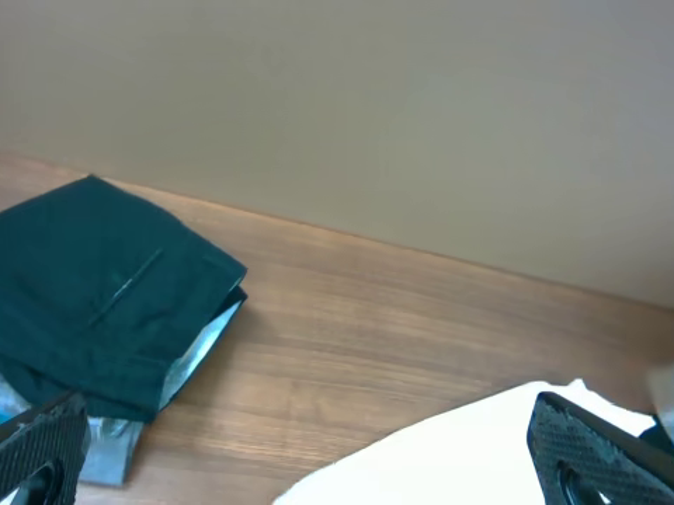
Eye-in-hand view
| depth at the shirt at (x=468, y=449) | 22.8 in |
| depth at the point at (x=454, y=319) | 28.2 in |
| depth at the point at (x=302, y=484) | 19.4 in |
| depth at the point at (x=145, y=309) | 18.8 in |
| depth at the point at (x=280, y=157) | 25.7 in |
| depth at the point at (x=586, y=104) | 22.6 in |
